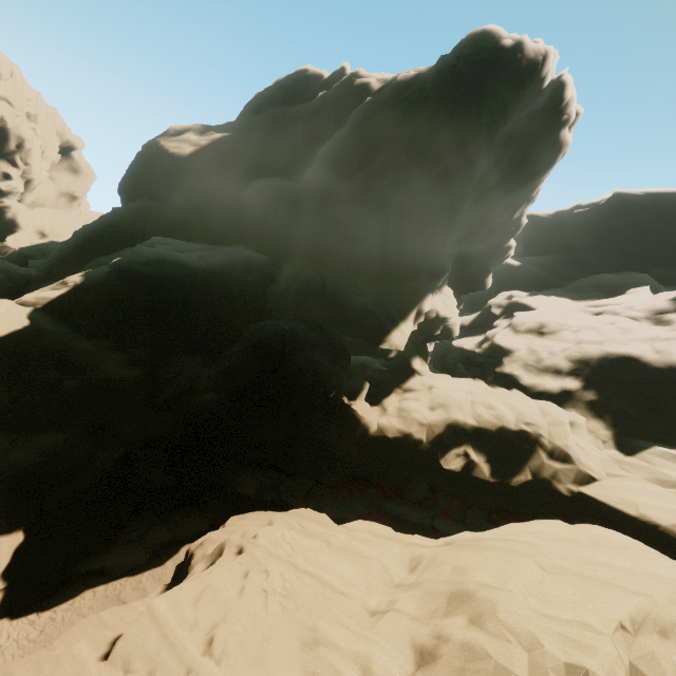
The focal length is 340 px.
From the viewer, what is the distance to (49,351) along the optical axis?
16.0 meters

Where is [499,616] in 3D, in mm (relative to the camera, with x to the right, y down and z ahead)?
(2723, 4706, 5715)

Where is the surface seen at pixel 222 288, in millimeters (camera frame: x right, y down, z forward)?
(-7876, -3344, 23016)

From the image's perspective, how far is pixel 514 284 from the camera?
1858 inches

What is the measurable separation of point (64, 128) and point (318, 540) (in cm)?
9834

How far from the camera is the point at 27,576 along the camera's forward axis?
510 inches

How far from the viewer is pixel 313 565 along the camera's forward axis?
7.98m

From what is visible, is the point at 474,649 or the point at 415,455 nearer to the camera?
the point at 474,649

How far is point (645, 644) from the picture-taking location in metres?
5.21

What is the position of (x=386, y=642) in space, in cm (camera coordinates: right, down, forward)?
(85, 539, 598)

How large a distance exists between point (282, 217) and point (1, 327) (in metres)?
19.3

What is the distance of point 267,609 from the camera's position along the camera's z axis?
686cm

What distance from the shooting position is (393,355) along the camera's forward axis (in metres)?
24.0

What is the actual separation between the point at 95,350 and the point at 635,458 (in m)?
29.9

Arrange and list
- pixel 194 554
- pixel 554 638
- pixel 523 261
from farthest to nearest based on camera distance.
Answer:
pixel 523 261 > pixel 194 554 > pixel 554 638

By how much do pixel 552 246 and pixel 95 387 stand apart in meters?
61.1

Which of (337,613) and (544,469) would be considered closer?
(337,613)

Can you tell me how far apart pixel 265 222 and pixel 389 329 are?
51.7ft

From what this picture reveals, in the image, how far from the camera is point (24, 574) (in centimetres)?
1288

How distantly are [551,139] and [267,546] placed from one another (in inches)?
1353

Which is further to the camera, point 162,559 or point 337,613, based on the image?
point 162,559

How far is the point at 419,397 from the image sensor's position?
23.1 m

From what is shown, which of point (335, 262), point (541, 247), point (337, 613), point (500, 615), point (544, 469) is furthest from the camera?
point (541, 247)
